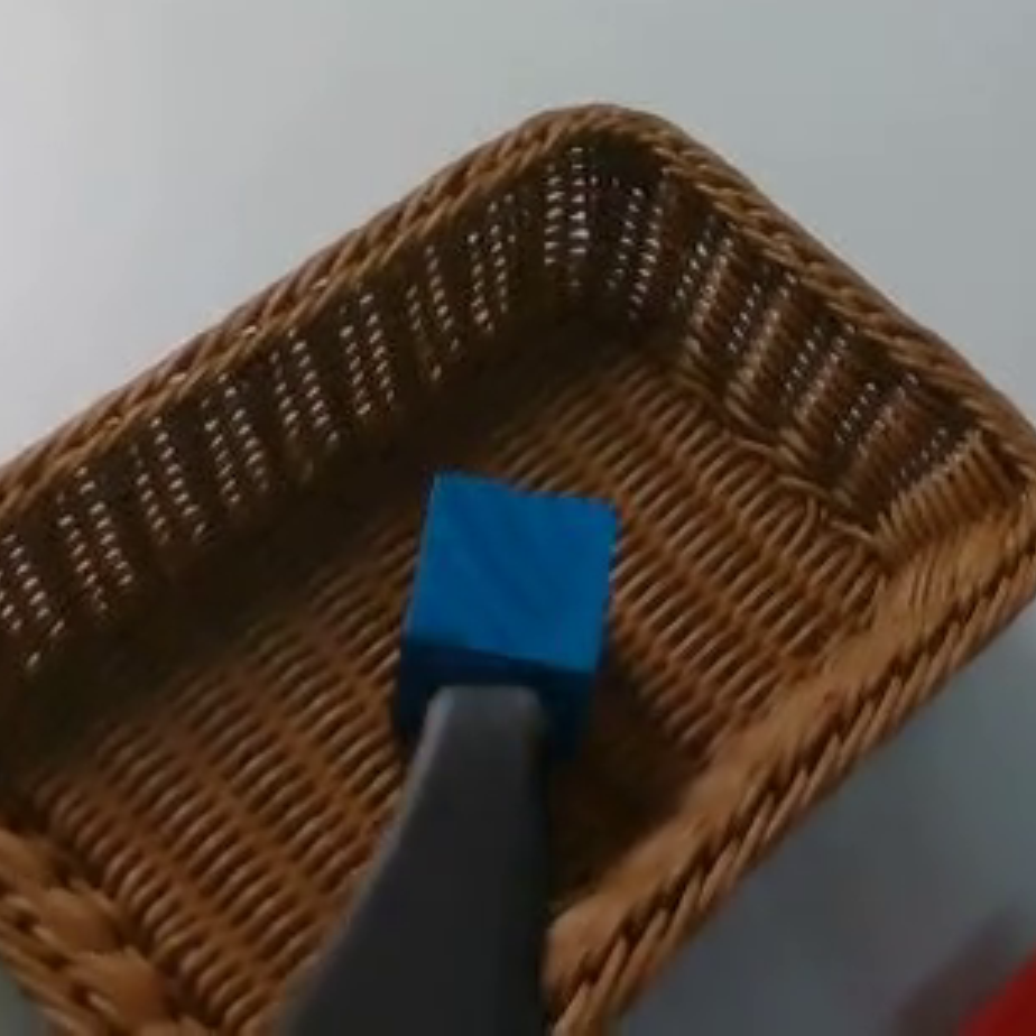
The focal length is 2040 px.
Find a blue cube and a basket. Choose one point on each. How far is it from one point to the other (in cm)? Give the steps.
Blue cube: at (509, 600), depth ≈ 52.0 cm
Basket: at (105, 684), depth ≈ 55.3 cm
Gap across the image ≈ 11.1 cm
Depth gap = 55.3 − 52.0 = 3.3 cm
Total distance = √(gap across the image² + depth gap²) = √(11.1² + 3.3²) = 11.6 cm
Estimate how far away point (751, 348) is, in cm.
61.9
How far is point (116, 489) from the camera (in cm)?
54.6
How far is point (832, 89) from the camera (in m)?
0.73
